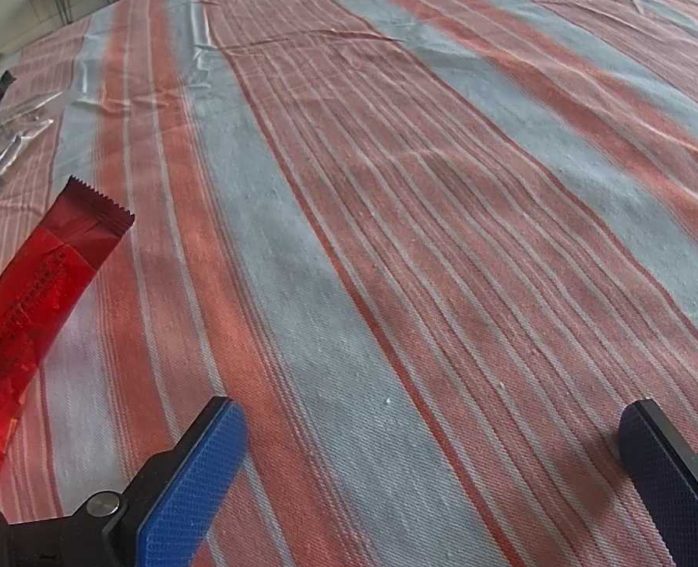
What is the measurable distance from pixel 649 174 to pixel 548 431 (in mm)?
110

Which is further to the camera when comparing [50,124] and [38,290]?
[50,124]

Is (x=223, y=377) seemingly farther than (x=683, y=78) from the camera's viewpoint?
No

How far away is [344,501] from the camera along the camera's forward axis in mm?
106

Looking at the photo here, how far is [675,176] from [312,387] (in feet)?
0.493

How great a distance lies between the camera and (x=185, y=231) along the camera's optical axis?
0.543 feet

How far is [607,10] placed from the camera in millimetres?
237

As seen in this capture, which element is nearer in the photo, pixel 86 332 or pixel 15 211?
pixel 86 332

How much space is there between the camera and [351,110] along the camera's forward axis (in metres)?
0.194

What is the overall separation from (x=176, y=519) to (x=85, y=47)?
0.376 metres

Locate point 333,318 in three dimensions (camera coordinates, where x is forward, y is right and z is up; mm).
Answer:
(136, -5, -10)

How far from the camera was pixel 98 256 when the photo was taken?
0.130 metres

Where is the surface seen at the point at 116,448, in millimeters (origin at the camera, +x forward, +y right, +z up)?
(121, -68, -46)

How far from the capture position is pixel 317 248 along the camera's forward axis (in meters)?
0.152

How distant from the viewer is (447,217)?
5.96 inches

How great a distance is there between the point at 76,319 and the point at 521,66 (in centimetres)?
21.6

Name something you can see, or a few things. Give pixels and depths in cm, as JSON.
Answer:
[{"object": "striped tablecloth", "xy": [511, 192], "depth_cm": 15.3}, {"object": "red packet", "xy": [16, 332], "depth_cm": 11.8}]

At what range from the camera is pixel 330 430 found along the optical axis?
4.60 inches
